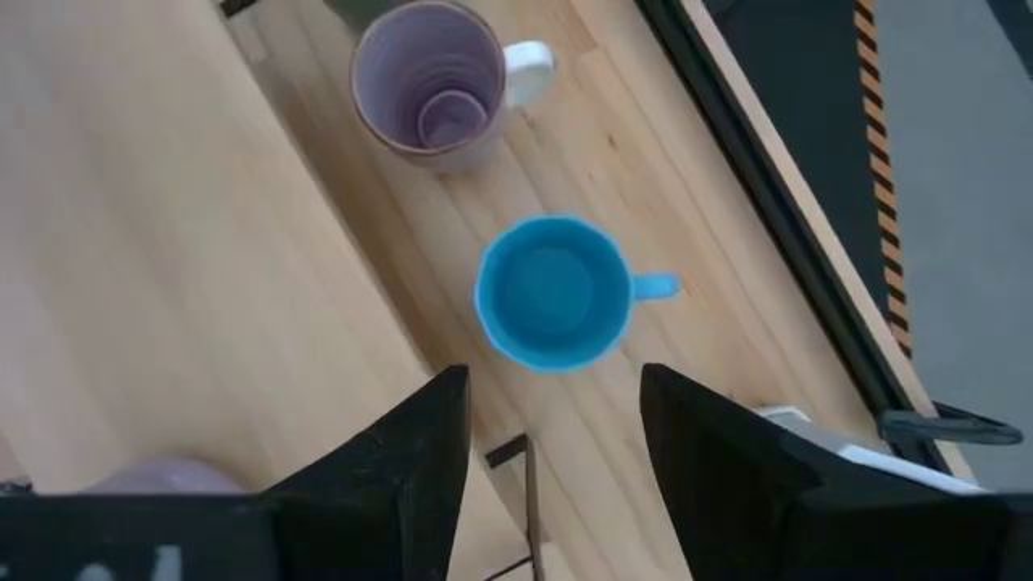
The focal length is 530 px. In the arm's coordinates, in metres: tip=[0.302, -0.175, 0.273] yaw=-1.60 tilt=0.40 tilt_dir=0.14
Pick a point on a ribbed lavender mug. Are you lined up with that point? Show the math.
Ribbed lavender mug: pixel (439, 81)
Going straight down, the gripper lands at: (554, 332)
Error right in the image ≈ -0.079 m
Error up in the image ≈ 0.171 m
Image right, in the arm's axes = (cos(yaw), sin(yaw)) = (cos(-1.60), sin(-1.60)) = (-0.029, -1.000)
Image up, in the arm's axes = (-sin(yaw), cos(yaw)) = (1.000, -0.029)
Move = error right * image right + error up * image up = -0.079 * (-0.029, -1.000) + 0.171 * (1.000, -0.029) = (0.173, 0.074) m
Goal = tip + move = (0.302, -0.175) + (0.173, 0.074) = (0.475, -0.101) m
Length of the move = sqrt(0.173^2 + 0.074^2) = 0.188 m
Lined up (within 0.02 m)? 0.188 >= 0.02, so no
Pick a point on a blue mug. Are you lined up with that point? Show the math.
Blue mug: pixel (557, 291)
Going straight down, the gripper lands at: (554, 332)
Error right in the image ≈ 0.002 m
Error up in the image ≈ 0.029 m
Image right, in the arm's axes = (cos(yaw), sin(yaw)) = (cos(-1.60), sin(-1.60)) = (-0.029, -1.000)
Image up, in the arm's axes = (-sin(yaw), cos(yaw)) = (1.000, -0.029)
Move = error right * image right + error up * image up = 0.002 * (-0.029, -1.000) + 0.029 * (1.000, -0.029) = (0.029, -0.003) m
Goal = tip + move = (0.302, -0.175) + (0.029, -0.003) = (0.331, -0.178) m
Length of the move = sqrt(0.029^2 + (-0.003)^2) = 0.029 m
Lined up (within 0.02 m)? 0.029 >= 0.02, so no
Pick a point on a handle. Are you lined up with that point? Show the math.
Handle: pixel (654, 284)
Going straight down, the gripper lands at: (554, 332)
Error right in the image ≈ 0.056 m
Error up in the image ≈ 0.031 m
Image right, in the arm's axes = (cos(yaw), sin(yaw)) = (cos(-1.60), sin(-1.60)) = (-0.029, -1.000)
Image up, in the arm's axes = (-sin(yaw), cos(yaw)) = (1.000, -0.029)
Move = error right * image right + error up * image up = 0.056 * (-0.029, -1.000) + 0.031 * (1.000, -0.029) = (0.029, -0.057) m
Goal = tip + move = (0.302, -0.175) + (0.029, -0.057) = (0.331, -0.232) m
Length of the move = sqrt(0.029^2 + (-0.057)^2) = 0.064 m
Lined up (within 0.02 m)? 0.064 >= 0.02, so no
